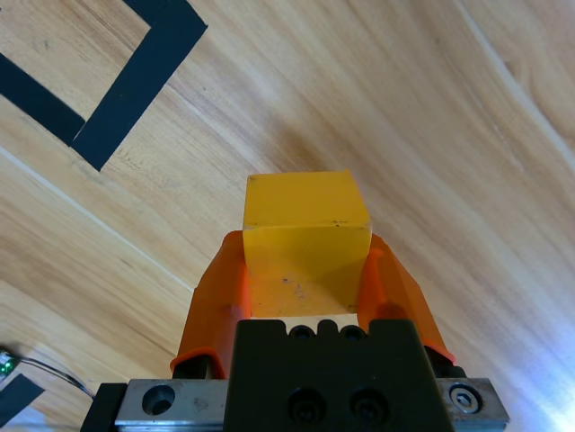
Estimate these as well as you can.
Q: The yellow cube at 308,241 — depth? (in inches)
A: around 5 inches
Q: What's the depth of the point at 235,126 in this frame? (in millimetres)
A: around 187 millimetres
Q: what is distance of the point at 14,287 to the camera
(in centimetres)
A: around 25 centimetres
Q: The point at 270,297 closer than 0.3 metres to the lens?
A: yes
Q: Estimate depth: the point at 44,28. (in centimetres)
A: around 17 centimetres
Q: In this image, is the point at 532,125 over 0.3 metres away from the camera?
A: no
